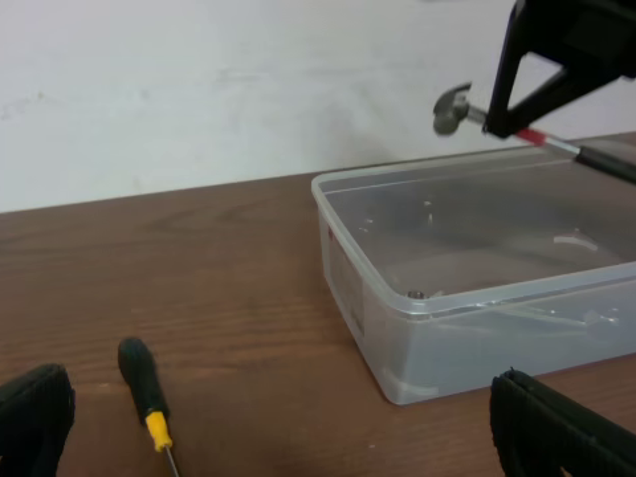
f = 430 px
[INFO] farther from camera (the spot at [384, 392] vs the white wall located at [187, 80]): the white wall located at [187, 80]
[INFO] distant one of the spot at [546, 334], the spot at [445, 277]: the spot at [445, 277]
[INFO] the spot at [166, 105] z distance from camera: 20 inches
